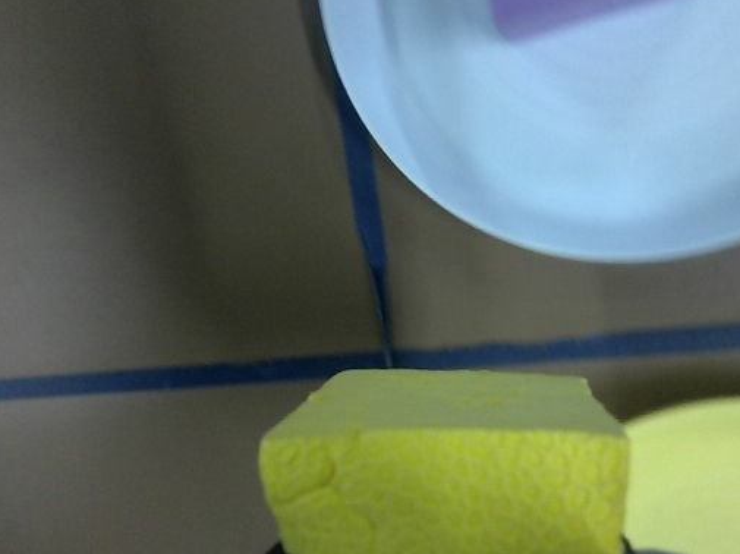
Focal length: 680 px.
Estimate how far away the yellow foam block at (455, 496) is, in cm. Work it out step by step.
True size ≈ 6.2 cm
Endpoints: (267, 496), (623, 496)
Apparent size = 623 - 267 = 356 px
Depth = focal length × true size / apparent size = 680 × 6.2 / 356 = 11.8 cm
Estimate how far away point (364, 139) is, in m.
0.244
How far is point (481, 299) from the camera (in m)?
0.249
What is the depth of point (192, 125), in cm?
25.2
